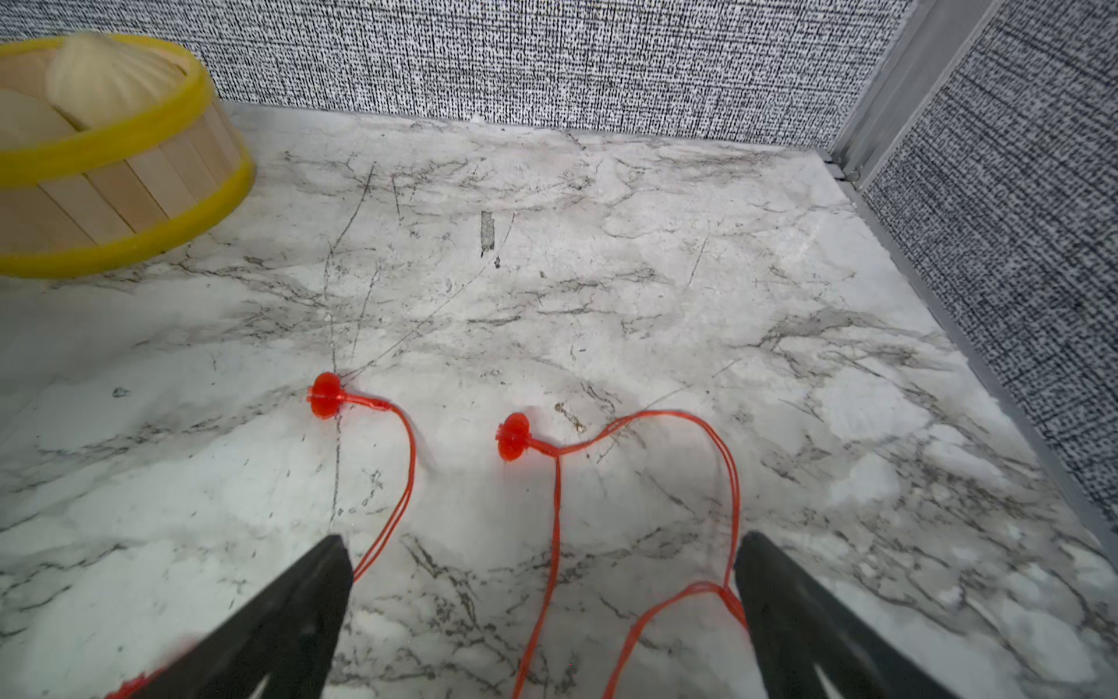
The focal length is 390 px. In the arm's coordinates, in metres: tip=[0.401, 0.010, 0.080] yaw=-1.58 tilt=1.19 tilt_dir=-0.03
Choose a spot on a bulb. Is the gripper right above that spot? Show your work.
Bulb: at (513, 436)
Spot straight below the gripper: (537, 612)
Offset right in the picture ≈ -0.013 m
Offset up in the picture ≈ 0.059 m
Picture right, in the arm's axes = (cos(yaw), sin(yaw)) = (cos(-1.58), sin(-1.58)) = (-0.009, -1.000)
Picture up, in the arm's axes = (-sin(yaw), cos(yaw)) = (1.000, -0.009)
Move = offset right × picture right + offset up × picture up = -0.013 × (-0.009, -1.000) + 0.059 × (1.000, -0.009) = (0.059, 0.012) m
Target = tip + move = (0.401, 0.010) + (0.059, 0.012) = (0.460, 0.022) m
Distance to move = √(0.059² + 0.012²) = 0.060 m
Lined up (within 0.02 m)? 0.060 ≥ 0.02, so no
